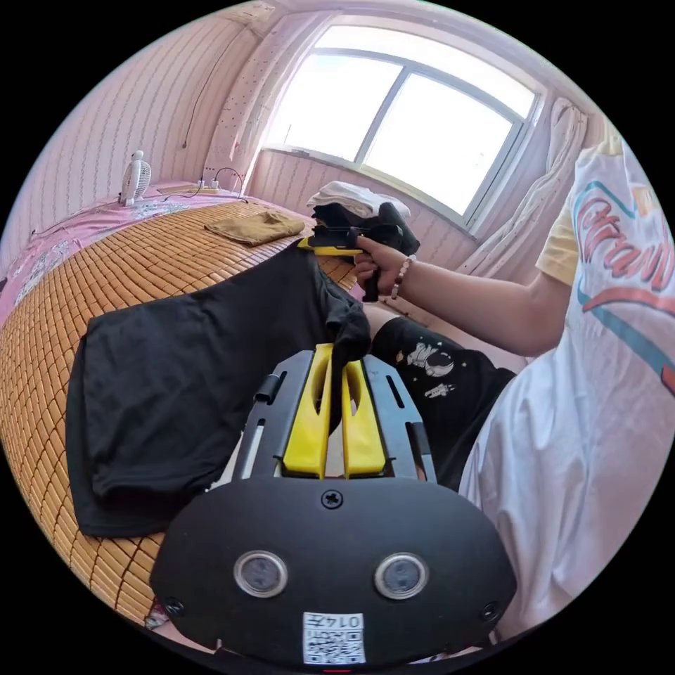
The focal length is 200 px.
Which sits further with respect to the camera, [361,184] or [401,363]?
[361,184]

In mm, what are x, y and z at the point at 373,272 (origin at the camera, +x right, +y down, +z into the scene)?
(55, -114, 299)

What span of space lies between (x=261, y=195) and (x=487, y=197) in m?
1.70

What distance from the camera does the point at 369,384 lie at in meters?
0.09

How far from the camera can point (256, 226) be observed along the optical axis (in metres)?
0.55

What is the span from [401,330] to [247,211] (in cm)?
83.4

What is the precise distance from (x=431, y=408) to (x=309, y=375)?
19.7cm

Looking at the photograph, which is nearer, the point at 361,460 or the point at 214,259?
the point at 361,460

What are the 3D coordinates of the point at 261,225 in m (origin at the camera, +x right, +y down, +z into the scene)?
(-0.261, -0.398, 0.560)

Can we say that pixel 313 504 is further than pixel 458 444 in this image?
No

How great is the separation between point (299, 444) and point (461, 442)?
0.636 feet

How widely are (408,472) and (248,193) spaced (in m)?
1.89

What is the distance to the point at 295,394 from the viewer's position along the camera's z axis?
0.278ft

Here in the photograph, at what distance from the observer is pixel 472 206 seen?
994 mm

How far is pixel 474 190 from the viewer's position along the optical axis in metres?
0.92

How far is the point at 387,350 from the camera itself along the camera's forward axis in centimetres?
30.6

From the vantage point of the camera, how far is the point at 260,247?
1.617ft

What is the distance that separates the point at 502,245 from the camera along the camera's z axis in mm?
862

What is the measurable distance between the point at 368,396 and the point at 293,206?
65.19 inches

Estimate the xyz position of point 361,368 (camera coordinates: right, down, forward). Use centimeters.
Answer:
(1.2, 1.3, 10.5)

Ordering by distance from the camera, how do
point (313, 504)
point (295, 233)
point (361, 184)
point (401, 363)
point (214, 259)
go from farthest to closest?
1. point (361, 184)
2. point (295, 233)
3. point (214, 259)
4. point (401, 363)
5. point (313, 504)

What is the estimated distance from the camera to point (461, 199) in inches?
39.38

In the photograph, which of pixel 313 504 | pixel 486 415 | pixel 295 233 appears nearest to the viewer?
pixel 313 504
